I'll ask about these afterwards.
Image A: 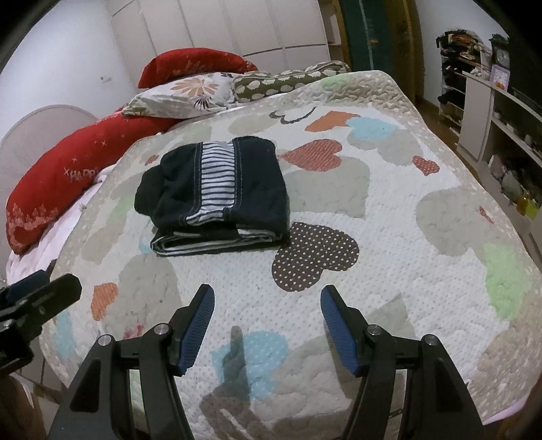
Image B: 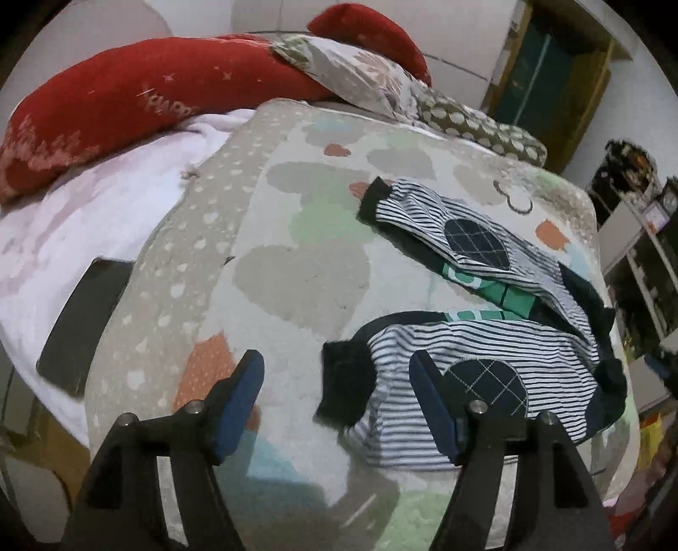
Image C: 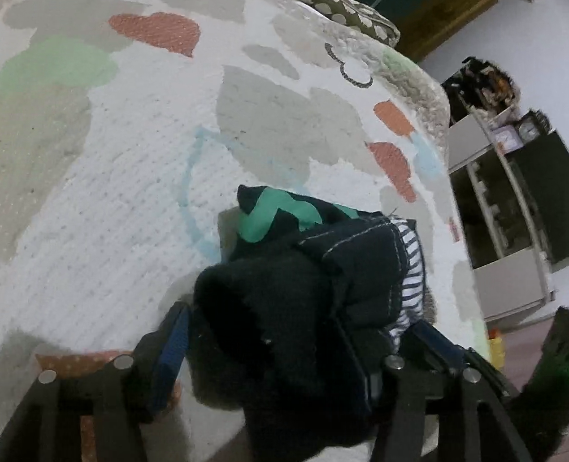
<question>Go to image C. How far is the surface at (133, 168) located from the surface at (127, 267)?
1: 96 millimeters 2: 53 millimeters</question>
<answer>2</answer>
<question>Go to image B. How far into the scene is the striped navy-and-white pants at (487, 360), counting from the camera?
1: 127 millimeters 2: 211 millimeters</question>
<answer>2</answer>
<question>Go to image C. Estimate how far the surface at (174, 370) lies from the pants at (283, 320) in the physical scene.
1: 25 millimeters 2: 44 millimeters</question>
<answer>2</answer>
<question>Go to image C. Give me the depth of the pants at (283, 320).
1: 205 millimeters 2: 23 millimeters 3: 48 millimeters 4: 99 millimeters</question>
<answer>4</answer>
